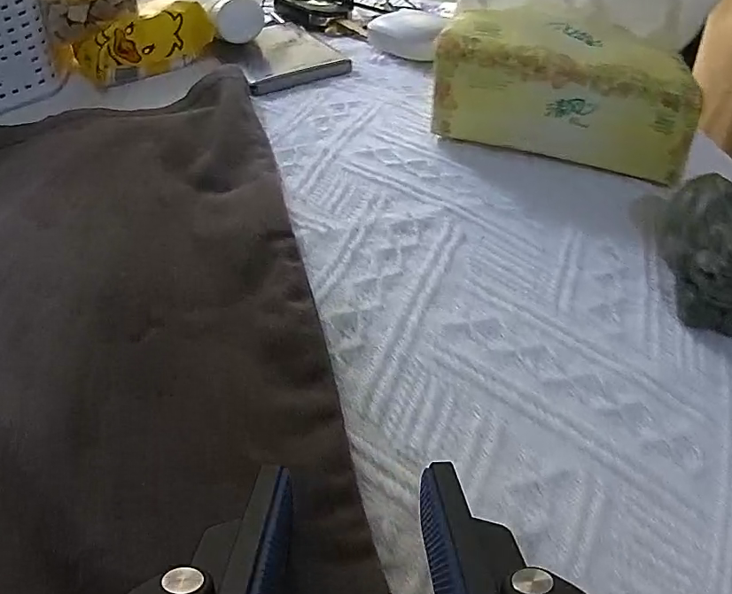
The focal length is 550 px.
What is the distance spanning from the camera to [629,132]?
208mm

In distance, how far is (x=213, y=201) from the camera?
0.20m

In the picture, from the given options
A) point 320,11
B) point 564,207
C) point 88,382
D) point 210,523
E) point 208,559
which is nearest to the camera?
point 208,559

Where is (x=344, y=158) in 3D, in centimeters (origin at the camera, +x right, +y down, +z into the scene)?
(-0.9, -6.1, 23.5)

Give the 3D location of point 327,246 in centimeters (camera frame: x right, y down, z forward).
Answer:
(-1.4, -1.8, 19.5)

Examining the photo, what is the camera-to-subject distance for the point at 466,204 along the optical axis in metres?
0.21

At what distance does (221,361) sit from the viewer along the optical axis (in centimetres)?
15.2

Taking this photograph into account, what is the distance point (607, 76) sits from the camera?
0.643 feet

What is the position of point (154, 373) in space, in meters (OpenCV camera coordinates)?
(-0.060, 0.021, 0.146)

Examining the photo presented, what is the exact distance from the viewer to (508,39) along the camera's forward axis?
0.677 feet

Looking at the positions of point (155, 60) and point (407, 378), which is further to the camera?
point (155, 60)

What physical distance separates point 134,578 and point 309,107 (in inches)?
9.26

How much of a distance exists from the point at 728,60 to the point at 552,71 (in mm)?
318

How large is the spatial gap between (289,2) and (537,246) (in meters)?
0.29

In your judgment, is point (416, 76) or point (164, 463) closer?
point (164, 463)

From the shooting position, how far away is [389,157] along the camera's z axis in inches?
9.29

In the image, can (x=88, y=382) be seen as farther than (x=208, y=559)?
Yes

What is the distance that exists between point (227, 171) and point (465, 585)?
18.8 centimetres

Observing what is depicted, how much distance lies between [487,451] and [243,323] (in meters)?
0.08

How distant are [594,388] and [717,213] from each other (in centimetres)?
7.9

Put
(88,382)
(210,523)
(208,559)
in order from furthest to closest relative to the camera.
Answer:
1. (88,382)
2. (210,523)
3. (208,559)

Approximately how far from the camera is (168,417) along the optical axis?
0.448 ft

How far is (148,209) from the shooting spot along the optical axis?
0.20m
